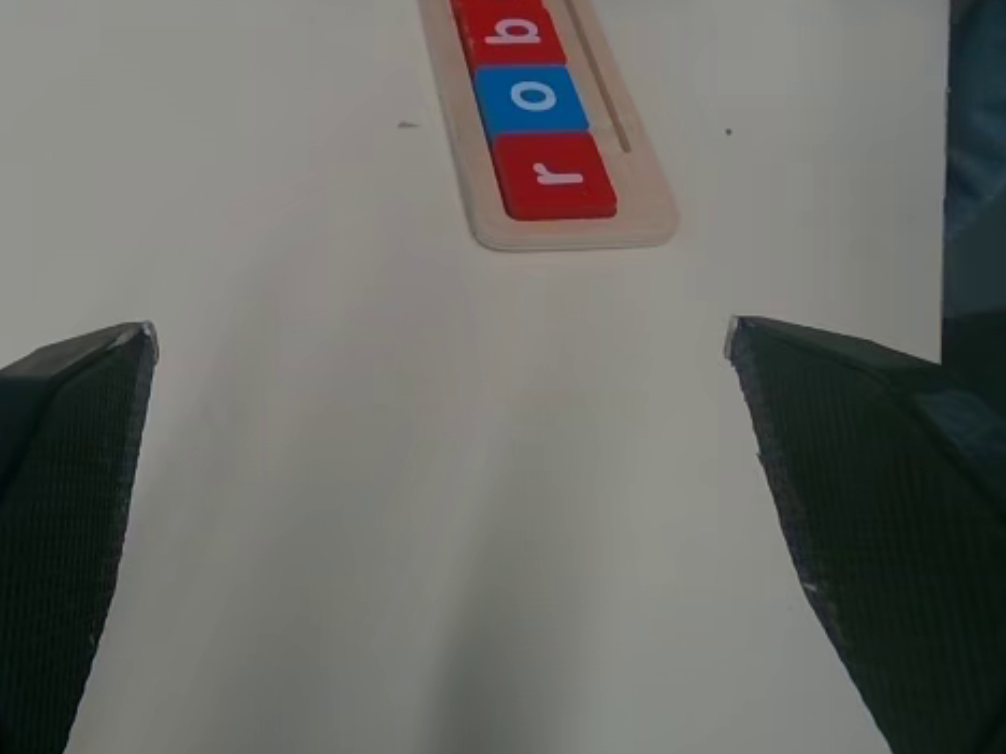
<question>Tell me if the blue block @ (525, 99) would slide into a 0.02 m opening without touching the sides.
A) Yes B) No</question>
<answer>B</answer>
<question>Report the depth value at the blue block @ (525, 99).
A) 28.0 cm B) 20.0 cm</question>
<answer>A</answer>
